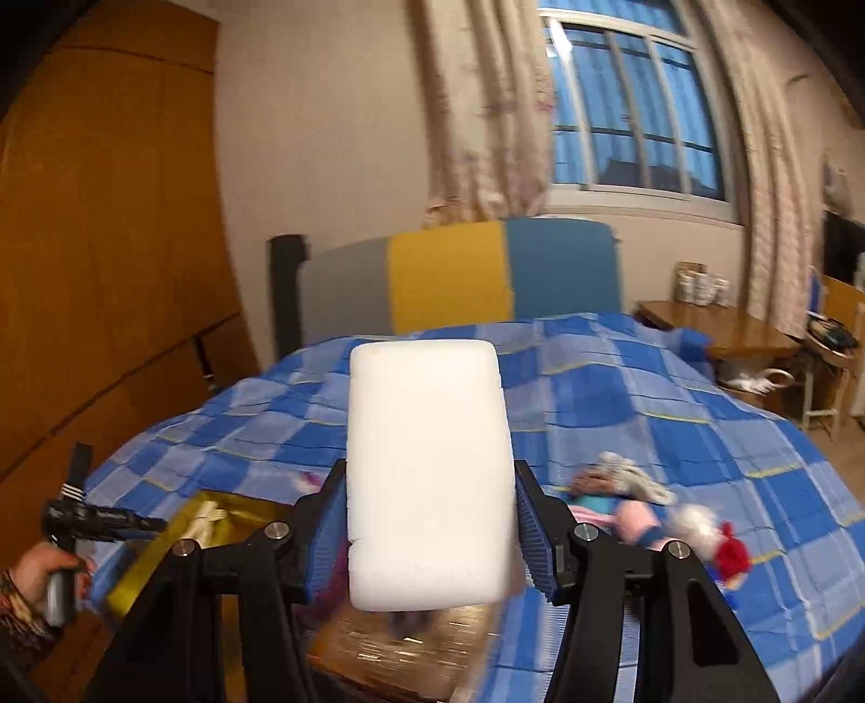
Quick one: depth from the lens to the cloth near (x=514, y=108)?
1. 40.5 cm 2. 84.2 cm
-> 2
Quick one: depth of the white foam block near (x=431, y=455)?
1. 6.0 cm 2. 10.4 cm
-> 2
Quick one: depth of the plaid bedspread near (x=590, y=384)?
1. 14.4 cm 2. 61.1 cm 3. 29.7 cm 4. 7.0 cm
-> 2
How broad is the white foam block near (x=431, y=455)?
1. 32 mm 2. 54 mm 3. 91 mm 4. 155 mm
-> 2
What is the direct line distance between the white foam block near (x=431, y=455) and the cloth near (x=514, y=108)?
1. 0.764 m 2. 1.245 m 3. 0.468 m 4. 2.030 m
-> 2
